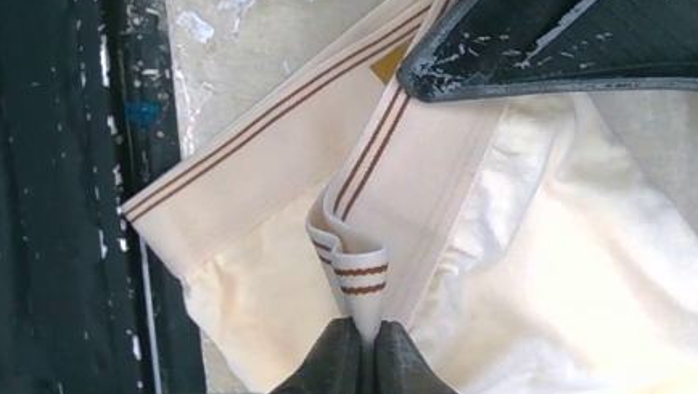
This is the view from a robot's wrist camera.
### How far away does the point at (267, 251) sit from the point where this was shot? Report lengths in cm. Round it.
roughly 28 centimetres

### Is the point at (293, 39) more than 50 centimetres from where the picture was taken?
no

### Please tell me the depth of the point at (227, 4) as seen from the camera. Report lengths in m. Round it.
roughly 0.25 metres

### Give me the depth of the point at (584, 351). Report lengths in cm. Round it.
roughly 25 centimetres

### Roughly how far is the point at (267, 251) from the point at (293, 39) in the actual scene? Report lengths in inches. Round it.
roughly 3 inches

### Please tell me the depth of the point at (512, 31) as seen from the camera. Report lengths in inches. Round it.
roughly 7 inches

